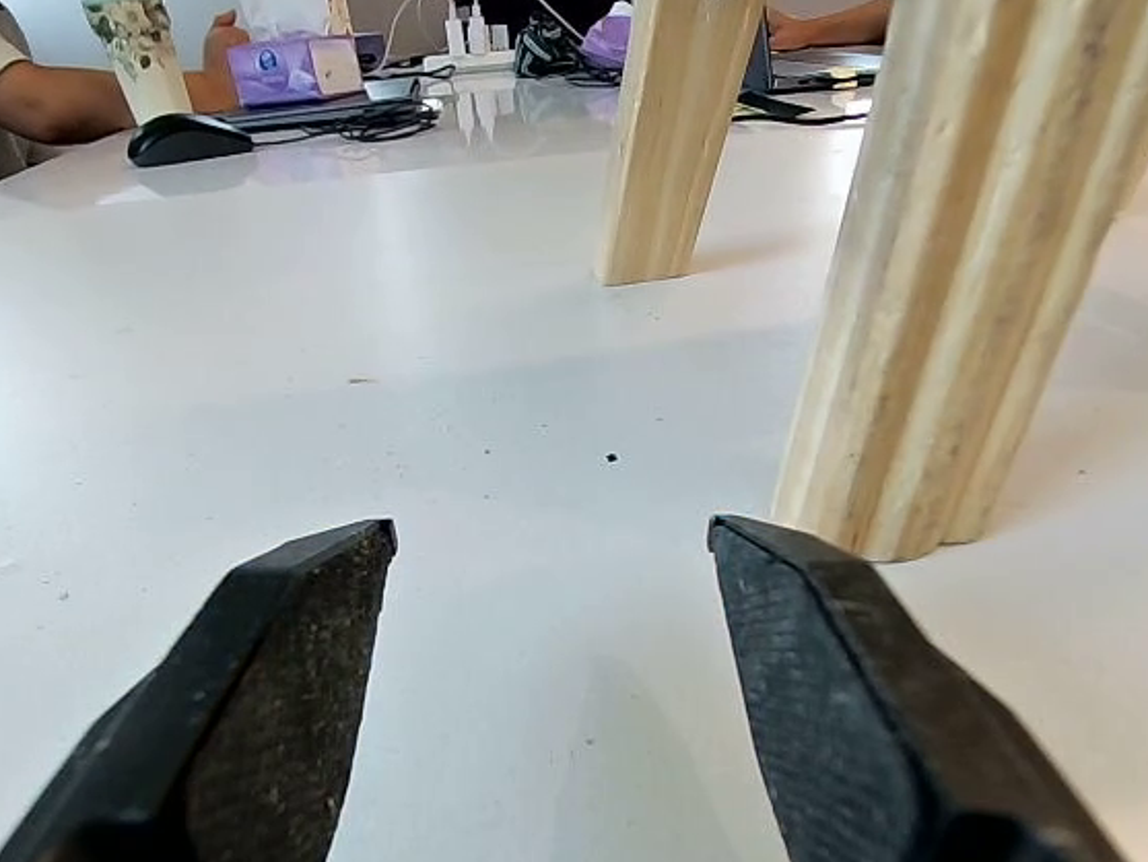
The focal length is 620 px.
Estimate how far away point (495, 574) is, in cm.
14.1
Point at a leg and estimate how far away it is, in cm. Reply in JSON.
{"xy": [1013, 114], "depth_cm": 9.9}
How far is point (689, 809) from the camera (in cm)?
9.9
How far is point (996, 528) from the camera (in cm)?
13.9
